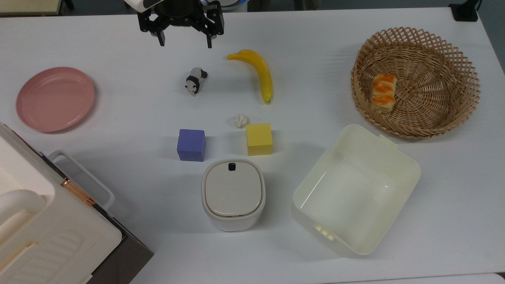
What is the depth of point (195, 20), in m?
0.62
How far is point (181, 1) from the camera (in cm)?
55.2
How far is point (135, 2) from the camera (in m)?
0.49
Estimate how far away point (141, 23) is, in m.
0.63
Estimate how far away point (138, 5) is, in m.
0.50
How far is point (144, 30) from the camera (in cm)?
64.7
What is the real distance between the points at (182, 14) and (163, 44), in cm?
13.3
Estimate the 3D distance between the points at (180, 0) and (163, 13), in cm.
4.5
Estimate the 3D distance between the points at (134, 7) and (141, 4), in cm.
1.1
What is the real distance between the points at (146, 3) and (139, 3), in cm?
1.2
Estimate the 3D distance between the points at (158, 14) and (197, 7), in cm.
7.2
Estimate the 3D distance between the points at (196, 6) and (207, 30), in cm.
6.5
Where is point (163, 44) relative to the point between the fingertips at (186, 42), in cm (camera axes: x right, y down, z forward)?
-4.5, 0.6, -0.7
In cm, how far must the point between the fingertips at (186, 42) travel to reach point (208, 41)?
5.1
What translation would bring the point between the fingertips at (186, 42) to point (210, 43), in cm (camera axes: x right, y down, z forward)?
5.0, 0.4, -1.0
